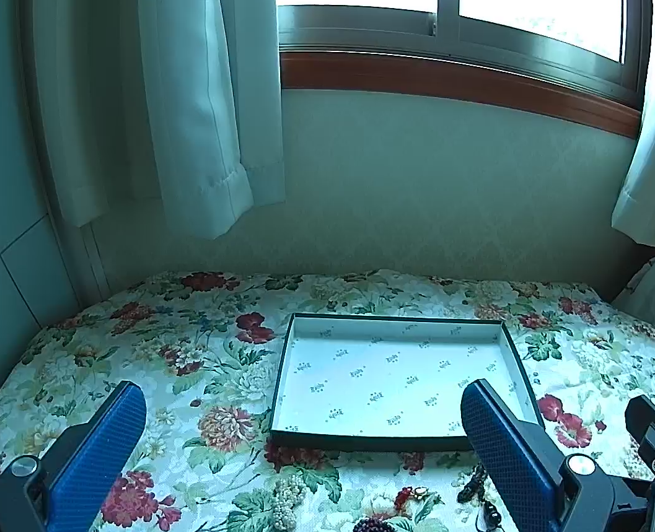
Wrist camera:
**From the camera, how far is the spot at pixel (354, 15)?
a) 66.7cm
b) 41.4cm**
a

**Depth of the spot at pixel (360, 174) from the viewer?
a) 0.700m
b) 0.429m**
a

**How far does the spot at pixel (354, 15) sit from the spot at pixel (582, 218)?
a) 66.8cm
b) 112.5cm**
a

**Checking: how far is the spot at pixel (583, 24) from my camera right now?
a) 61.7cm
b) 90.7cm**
a

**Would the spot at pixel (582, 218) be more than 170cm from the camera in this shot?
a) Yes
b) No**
b

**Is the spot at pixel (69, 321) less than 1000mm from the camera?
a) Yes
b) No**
a

